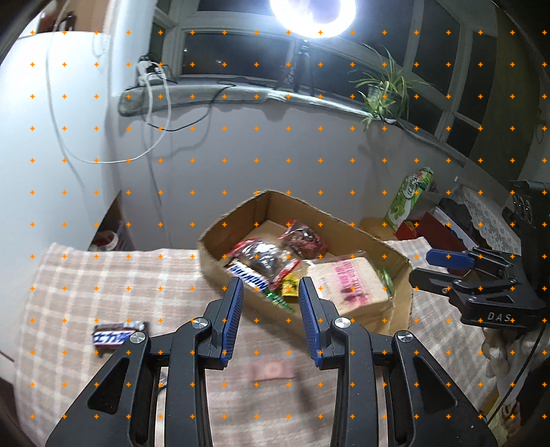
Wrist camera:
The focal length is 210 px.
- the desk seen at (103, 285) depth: 0.213 m
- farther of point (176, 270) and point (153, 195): point (153, 195)
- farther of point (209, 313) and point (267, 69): point (267, 69)
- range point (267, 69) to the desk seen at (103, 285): 1.351 m
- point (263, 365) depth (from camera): 0.192 m
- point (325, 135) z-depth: 0.600 m
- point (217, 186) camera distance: 0.651 m
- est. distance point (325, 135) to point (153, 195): 0.594 m
